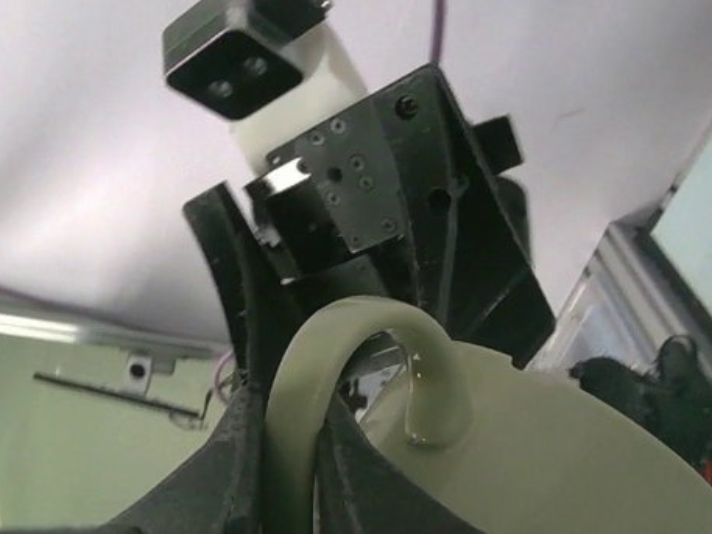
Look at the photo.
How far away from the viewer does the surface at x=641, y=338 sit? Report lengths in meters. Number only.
0.771
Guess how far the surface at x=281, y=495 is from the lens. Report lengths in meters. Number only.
0.112
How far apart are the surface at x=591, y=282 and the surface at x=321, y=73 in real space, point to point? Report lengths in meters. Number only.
0.726
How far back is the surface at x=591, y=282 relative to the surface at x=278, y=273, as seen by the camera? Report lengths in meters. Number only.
0.627
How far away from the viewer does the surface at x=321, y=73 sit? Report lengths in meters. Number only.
0.252
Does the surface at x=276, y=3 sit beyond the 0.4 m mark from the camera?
No.
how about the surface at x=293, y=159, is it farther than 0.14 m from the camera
Yes.
